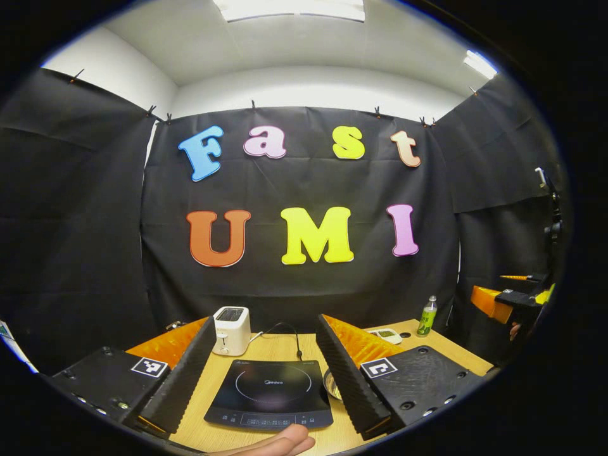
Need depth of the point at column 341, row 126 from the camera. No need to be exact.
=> 1043 mm
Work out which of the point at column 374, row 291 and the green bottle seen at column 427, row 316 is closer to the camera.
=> The green bottle seen at column 427, row 316
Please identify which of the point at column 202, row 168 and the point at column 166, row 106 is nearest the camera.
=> The point at column 202, row 168
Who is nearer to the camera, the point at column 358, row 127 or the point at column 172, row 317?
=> The point at column 172, row 317
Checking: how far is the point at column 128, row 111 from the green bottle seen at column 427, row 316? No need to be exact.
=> 1862 mm
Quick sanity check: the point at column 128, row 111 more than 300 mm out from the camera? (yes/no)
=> Yes
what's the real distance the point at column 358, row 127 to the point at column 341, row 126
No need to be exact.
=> 112 mm
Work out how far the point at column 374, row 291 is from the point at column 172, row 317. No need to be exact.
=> 980 mm
